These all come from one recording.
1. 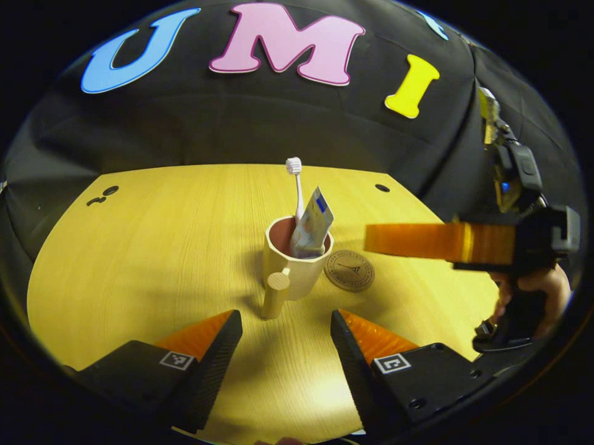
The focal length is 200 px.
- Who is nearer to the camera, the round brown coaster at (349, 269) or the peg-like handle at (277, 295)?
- Comparing how far the round brown coaster at (349, 269) and the peg-like handle at (277, 295) are from the camera, the nearer is the peg-like handle.
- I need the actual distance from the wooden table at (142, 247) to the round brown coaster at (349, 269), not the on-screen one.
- Measured in 3D, the distance from the wooden table at (142, 247) to the round brown coaster at (349, 269) is 0.360 metres.
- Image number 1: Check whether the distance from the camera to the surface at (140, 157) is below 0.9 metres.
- yes
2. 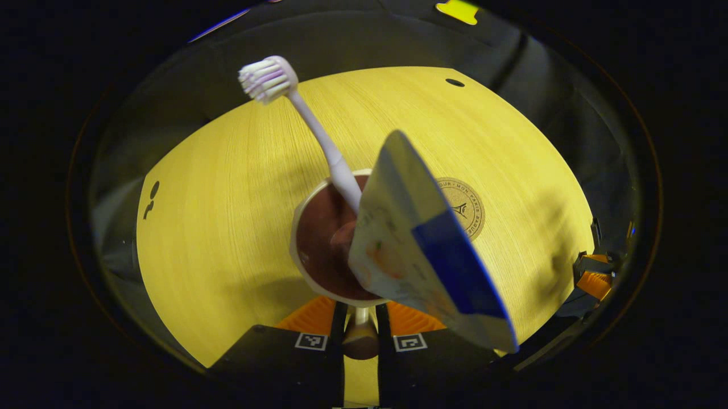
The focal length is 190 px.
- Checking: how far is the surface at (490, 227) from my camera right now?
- Relative to the camera, the surface at (490, 227) sits at a depth of 0.202 metres.
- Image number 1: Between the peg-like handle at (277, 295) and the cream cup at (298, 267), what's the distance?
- A string stretched from the peg-like handle at (277, 295) to the cream cup at (298, 267) would measure 0.045 metres.
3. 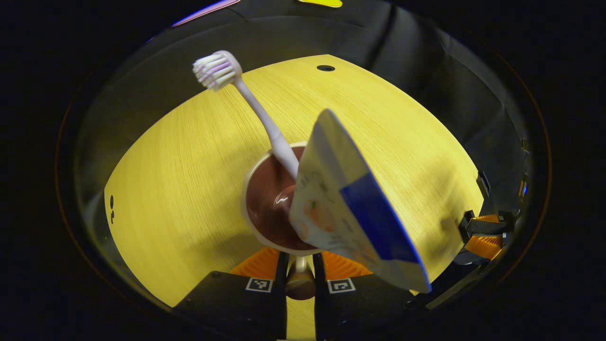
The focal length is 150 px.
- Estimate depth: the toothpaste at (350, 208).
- Along the camera's viewing axis, the toothpaste at (350, 208) is 0.043 metres out.
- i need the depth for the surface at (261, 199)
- The camera depth at the surface at (261, 199) is 0.118 metres.
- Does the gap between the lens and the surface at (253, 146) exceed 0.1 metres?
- yes
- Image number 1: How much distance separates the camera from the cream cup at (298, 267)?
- The estimated depth of the cream cup at (298, 267) from the camera is 0.206 metres.
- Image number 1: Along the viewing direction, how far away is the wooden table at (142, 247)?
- Relative to the camera, the wooden table at (142, 247) sits at a depth of 0.260 metres.
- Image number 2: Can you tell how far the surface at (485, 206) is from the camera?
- The surface at (485, 206) is at a depth of 0.211 metres.
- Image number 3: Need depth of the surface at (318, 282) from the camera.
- The surface at (318, 282) is at a depth of 0.069 metres.
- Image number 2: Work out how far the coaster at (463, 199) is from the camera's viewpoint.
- The depth of the coaster at (463, 199) is 0.215 metres.
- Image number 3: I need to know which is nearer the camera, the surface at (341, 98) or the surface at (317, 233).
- In the depth comparison of the surface at (341, 98) and the surface at (317, 233), the closer one is the surface at (317, 233).
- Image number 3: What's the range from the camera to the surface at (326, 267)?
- The camera sees the surface at (326, 267) at a depth of 0.083 metres.
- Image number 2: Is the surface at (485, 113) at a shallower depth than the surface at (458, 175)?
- no
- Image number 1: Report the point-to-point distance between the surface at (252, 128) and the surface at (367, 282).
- Measured point to point, the surface at (252, 128) and the surface at (367, 282) are 0.479 metres apart.
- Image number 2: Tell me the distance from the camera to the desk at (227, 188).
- The desk at (227, 188) lies at roughly 0.218 metres from the camera.
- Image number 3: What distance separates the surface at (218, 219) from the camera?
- The estimated depth of the surface at (218, 219) from the camera is 0.191 metres.
